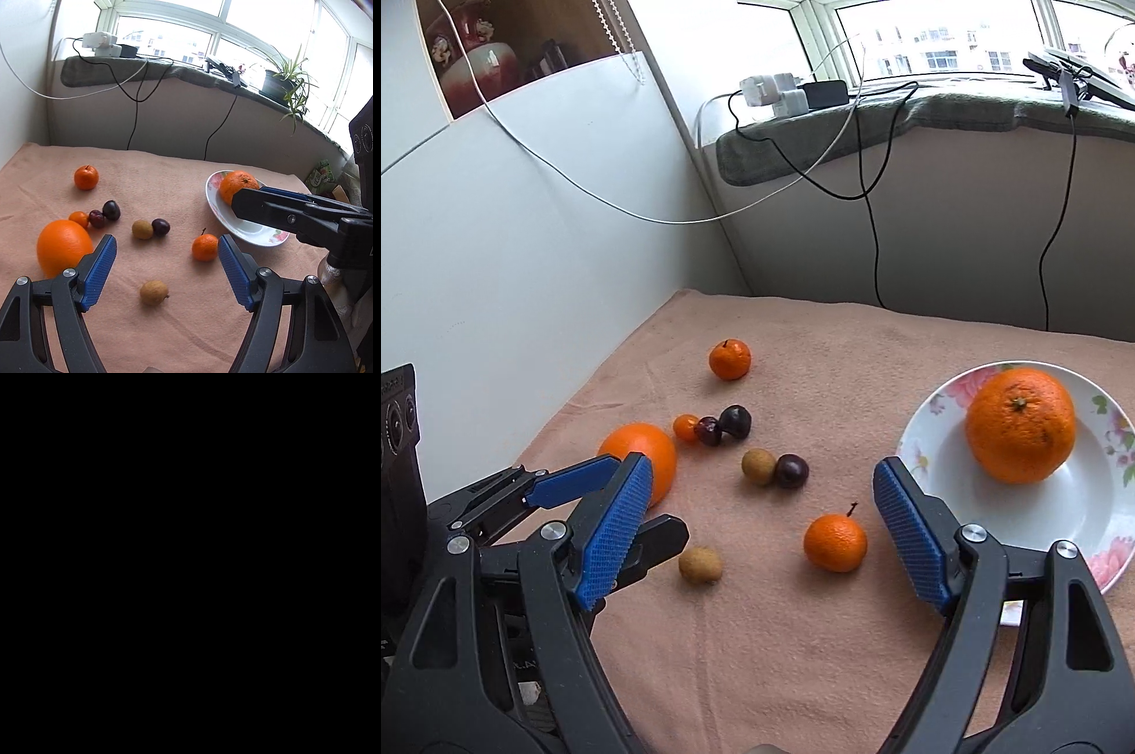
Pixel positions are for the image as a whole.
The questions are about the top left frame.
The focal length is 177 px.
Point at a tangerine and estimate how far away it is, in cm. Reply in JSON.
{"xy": [205, 247], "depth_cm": 20.3}
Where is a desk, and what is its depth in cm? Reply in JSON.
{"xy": [171, 178], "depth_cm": 33.0}
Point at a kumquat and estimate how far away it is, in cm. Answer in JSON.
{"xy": [79, 219], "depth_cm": 20.4}
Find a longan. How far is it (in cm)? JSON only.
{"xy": [152, 293], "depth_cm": 15.4}
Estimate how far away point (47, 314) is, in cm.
11.8
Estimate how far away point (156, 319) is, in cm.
14.9
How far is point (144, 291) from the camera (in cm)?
15.6
